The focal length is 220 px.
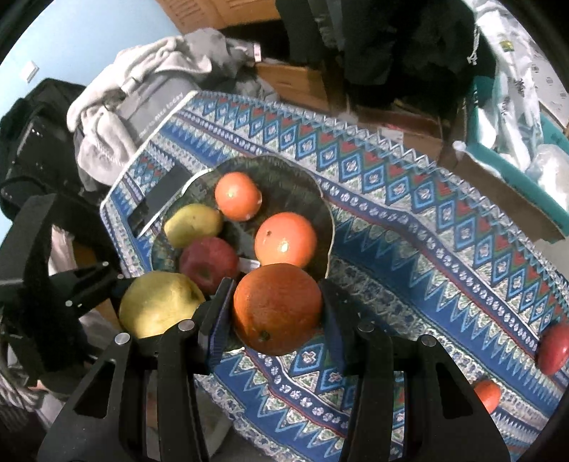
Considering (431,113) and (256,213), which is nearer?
(256,213)

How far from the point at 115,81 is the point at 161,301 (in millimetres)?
587

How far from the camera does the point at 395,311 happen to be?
186 mm

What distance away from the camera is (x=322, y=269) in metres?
0.197

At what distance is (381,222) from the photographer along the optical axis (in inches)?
8.77

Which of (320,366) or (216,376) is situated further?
(216,376)

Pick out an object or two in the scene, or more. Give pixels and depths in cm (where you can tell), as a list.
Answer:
- orange [277, 309]: 8.6 cm
- cloth [427, 249]: 19.4 cm
- red fruit [553, 348]
- dark glass plate [305, 188]

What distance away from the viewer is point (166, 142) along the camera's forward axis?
41.1 cm

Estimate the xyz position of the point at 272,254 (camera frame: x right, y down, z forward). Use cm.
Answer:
(-1.2, 2.3, 21.7)

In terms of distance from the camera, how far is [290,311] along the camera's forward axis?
8.7 cm

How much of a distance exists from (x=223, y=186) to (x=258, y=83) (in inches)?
28.85

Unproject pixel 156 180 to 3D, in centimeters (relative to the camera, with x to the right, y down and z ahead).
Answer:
(-26.4, -10.5, 39.3)

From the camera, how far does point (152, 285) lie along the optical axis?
13.9 centimetres

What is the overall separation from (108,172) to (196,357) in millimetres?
582

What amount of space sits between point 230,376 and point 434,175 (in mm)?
331

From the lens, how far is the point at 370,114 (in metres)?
0.602

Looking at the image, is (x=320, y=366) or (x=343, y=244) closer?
(x=320, y=366)

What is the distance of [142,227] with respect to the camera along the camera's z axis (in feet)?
1.149
